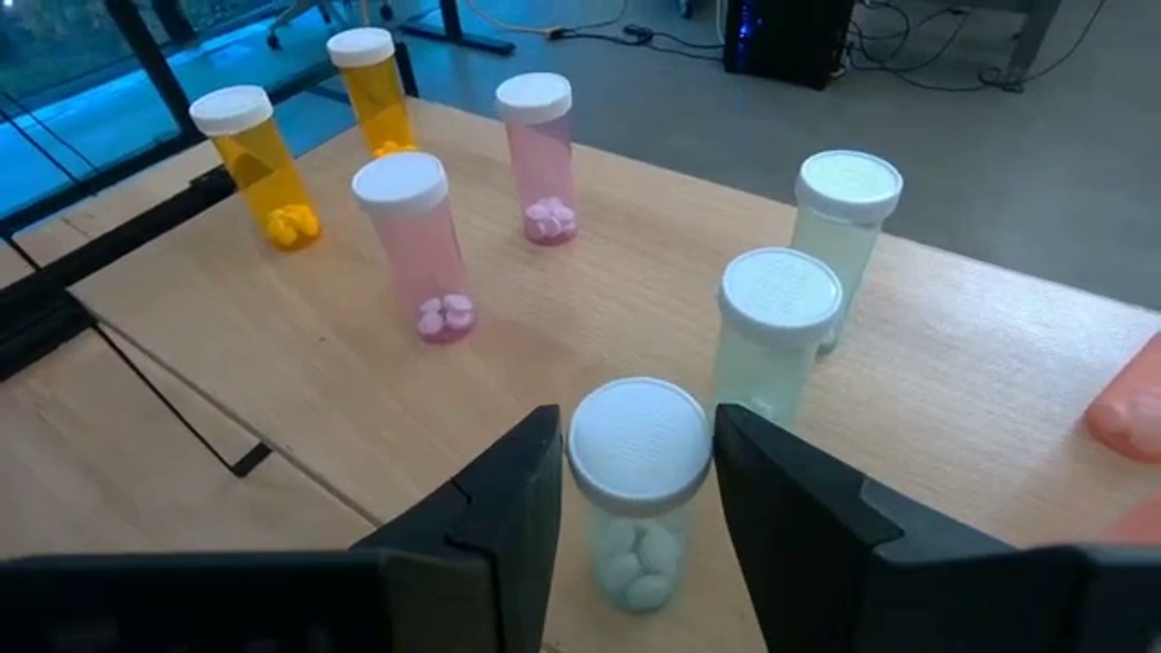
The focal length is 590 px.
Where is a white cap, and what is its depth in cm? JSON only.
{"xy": [639, 454], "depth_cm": 10.0}
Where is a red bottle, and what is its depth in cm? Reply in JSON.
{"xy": [1129, 396], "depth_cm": 16.1}
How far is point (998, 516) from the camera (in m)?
0.152
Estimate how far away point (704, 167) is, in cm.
204.4
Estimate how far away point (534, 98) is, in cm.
19.9
